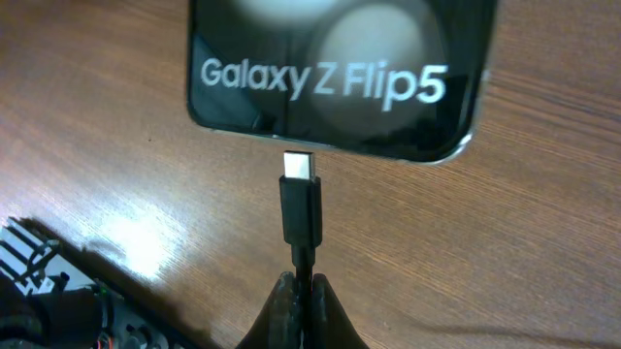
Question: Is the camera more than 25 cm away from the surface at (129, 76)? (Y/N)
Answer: Y.

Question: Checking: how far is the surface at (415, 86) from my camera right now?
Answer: 6.1 cm.

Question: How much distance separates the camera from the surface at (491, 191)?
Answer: 27.2 cm.

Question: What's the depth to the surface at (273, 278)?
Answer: 30.8 cm.

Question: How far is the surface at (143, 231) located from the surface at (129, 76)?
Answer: 22.2 cm.

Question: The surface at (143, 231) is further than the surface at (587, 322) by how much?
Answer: 13.3 cm.

